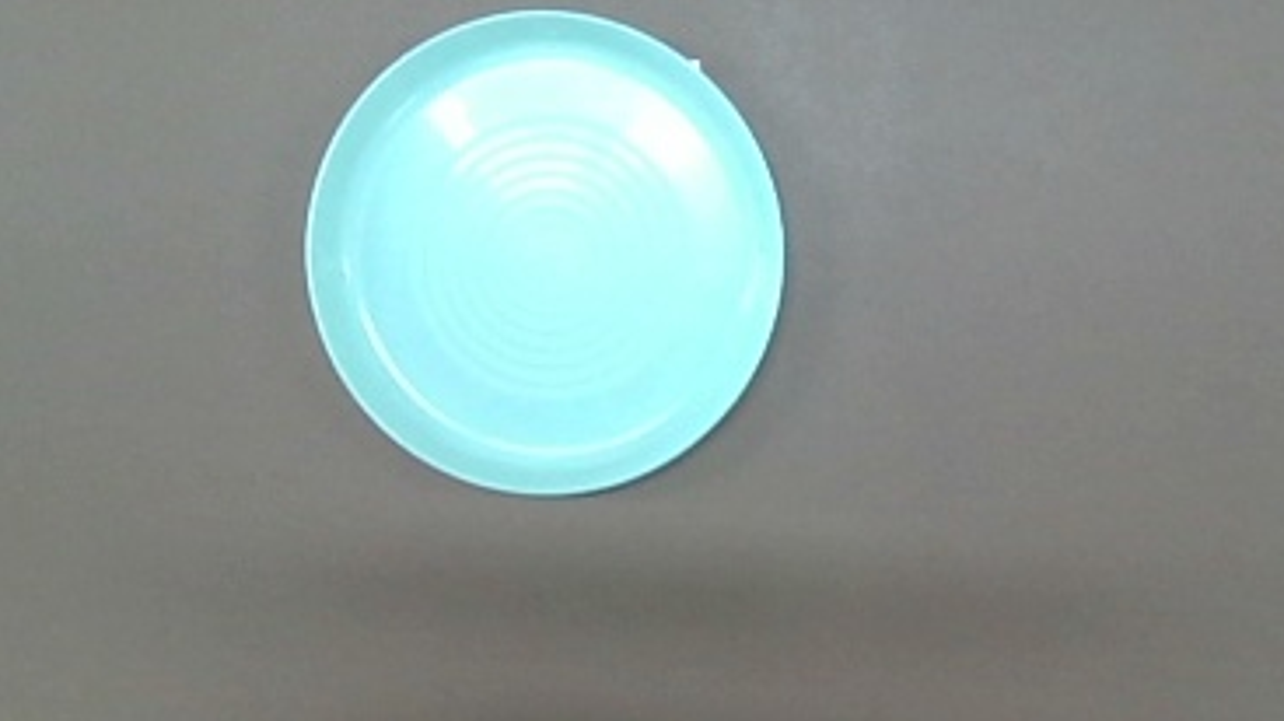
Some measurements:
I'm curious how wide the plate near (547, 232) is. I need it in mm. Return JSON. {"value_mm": 187}
